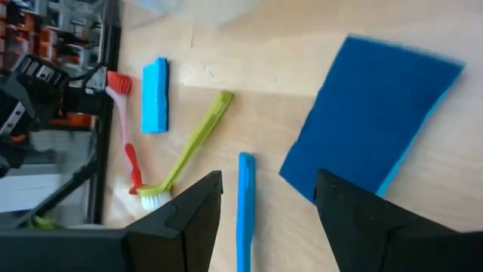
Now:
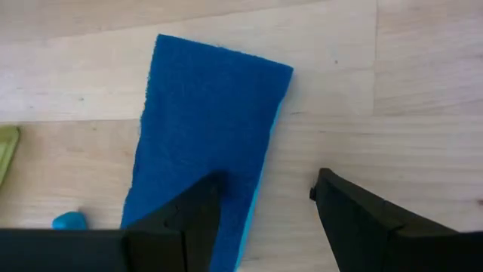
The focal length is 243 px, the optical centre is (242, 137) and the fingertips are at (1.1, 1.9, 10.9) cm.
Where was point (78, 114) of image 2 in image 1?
[271, 89]
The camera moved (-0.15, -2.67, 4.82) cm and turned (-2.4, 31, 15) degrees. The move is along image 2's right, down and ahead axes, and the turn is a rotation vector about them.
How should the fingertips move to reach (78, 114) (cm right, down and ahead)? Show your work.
Same point in image 1: (271, 89)
Lens distortion: small, but there's too little parallax to triangulate reliably
Estimated depth ≈ 14.1 cm
Right of the camera = (x - centre x) × depth / focal length = (78 - 242) × 14.1 / 243 = -9.5 cm
Down from the camera = (y - centre y) × depth / focal length = (114 - 137) × 14.1 / 243 = -1.3 cm
Offset = (right, down, depth) - fingertips = (-9.5, -1.3, 14.1) - (1.1, 1.9, 10.9) = (-10.6, -3.2, 3.2) cm
Between the fingers? no
